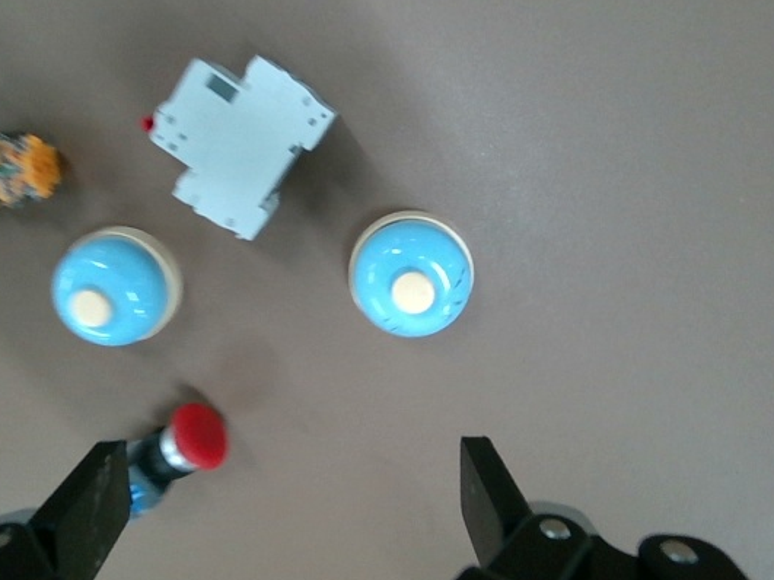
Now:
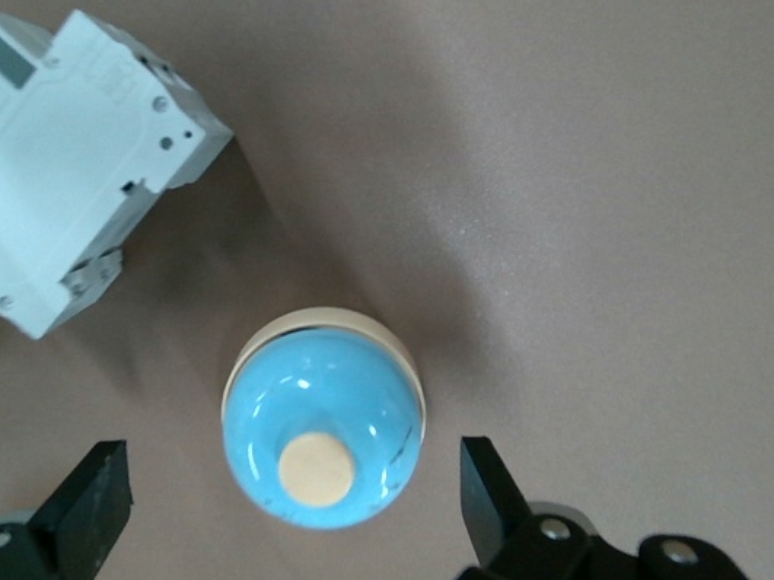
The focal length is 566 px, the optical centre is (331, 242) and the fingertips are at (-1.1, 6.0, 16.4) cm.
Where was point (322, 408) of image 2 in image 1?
[411, 262]
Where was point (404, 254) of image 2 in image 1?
[448, 174]
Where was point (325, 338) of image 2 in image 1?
[408, 225]
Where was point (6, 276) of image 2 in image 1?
[230, 207]
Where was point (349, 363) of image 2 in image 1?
[423, 237]
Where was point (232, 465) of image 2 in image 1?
[360, 304]
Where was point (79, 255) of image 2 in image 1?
[268, 190]
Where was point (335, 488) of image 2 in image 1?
[425, 301]
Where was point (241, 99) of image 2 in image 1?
[340, 92]
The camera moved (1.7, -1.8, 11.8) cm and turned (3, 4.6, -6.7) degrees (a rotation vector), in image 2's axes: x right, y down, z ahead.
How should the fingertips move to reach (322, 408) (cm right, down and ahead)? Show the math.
Match in image 1: (411, 262)
Lens distortion: small
Without the rotation = (411, 262) rotated by (-3, -4.6, 6.7) degrees = (361, 298)
Disparity in y = 298 - 408 = -110 px
Pixels from centre = 298 - 242 = 56 px
Depth = (focal length · move down - pixels from centre · move ahead) / disparity = (566 · (-1.8) - 56 · 11.8) / (-110) = (-1018.8 - 660.8) / (-110) = -1679.6 / (-110) = 15.3 cm
Right of the camera = (x - centre x) · depth / focal length = (322 - 331) · 15.3 / 566 = -0.2 cm
Down from the camera = (y - centre y) · depth / focal length = (408 - 242) · 15.3 / 566 = 4.5 cm
Offset = (right, down, depth) - fingertips = (-0.2, 4.5, 15.3) - (-1.1, 6.0, 16.4) = (0.9, -1.5, -1.1) cm
Between the fingers? maybe
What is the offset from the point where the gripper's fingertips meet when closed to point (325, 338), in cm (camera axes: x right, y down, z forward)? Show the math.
Match in image 1: (408, 225)
Lens distortion: small
Without the rotation = (408, 225) rotated by (-3, -4.6, 6.7) degrees = (362, 261)
Disparity in y = 261 - 338 = -77 px
Pixels from centre = 261 - 242 = 19 px
Depth = (focal length · move down - pixels from centre · move ahead) / disparity = (566 · (-1.8) - 19 · 11.8) / (-77) = (-1018.8 - 224.2) / (-77) = -1243 / (-77) = 16.1 cm
Right of the camera = (x - centre x) · depth / focal length = (325 - 331) · 16.1 / 566 = -0.2 cm
Down from the camera = (y - centre y) · depth / focal length = (338 - 242) · 16.1 / 566 = 2.7 cm
Offset = (right, down, depth) - fingertips = (-0.2, 2.7, 16.1) - (-1.1, 6.0, 16.4) = (0.9, -3.3, -0.3) cm
Between the fingers? no
